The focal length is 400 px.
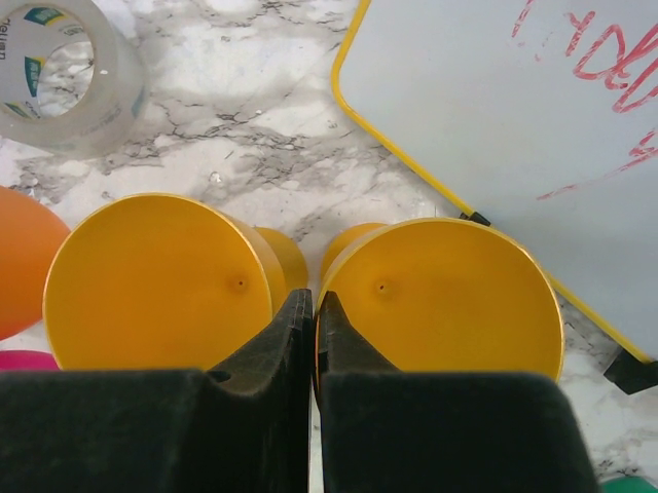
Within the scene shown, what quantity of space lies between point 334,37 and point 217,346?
243mm

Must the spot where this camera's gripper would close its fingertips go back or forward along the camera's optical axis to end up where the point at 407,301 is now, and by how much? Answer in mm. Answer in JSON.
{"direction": "forward", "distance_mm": 39}

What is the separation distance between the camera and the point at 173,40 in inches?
12.23

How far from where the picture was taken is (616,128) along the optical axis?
0.666 ft

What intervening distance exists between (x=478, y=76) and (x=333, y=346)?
19.7cm

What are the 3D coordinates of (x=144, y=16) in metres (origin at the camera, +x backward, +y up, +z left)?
(-0.311, 0.182, 0.147)

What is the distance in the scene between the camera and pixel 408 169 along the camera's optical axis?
30.4 centimetres

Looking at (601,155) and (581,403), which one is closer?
(601,155)

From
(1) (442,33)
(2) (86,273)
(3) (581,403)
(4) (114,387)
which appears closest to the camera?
(4) (114,387)

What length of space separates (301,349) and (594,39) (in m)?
0.202

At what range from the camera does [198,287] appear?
0.696ft

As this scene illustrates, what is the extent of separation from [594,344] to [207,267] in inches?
11.17

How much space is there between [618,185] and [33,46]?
0.403 meters

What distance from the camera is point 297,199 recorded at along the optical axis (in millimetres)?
307

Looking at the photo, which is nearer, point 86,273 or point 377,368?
point 377,368

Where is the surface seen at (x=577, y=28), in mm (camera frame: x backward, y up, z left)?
(-189, 105, -116)

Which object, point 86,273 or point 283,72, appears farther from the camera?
point 283,72

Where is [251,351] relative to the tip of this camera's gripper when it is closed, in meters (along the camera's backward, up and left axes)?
(0.060, -0.003, 0.012)

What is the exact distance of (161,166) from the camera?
31.0 centimetres

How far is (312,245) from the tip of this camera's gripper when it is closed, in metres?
0.159

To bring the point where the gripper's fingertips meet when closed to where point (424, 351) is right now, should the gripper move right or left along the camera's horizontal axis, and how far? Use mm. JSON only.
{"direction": "right", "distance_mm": 47}

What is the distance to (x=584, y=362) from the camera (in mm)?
299

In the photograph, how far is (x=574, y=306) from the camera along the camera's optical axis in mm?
300

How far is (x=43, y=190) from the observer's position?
313 millimetres

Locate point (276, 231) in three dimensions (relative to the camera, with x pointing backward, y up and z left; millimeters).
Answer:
(-304, 13, 42)

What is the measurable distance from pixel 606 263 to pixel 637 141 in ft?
0.257

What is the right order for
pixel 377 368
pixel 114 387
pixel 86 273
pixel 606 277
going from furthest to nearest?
pixel 606 277 > pixel 86 273 > pixel 377 368 > pixel 114 387
